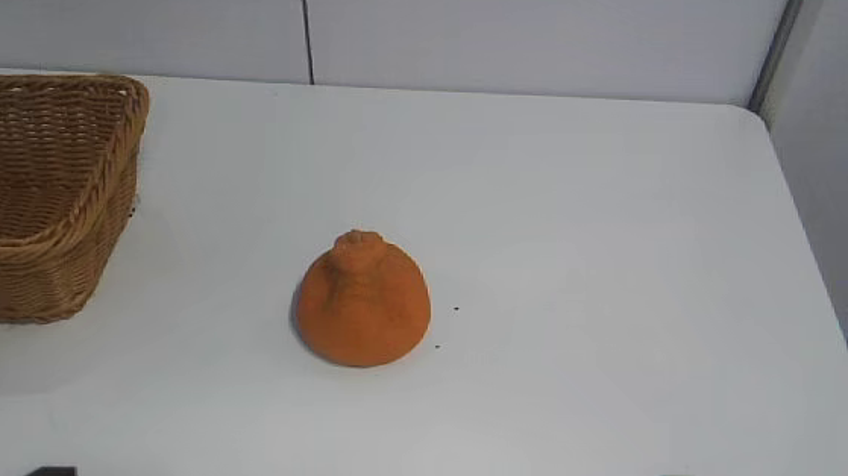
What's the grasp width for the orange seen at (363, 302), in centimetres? ~8 cm
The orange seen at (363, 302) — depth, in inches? ~18 in
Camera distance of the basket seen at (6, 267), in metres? ~0.43 m
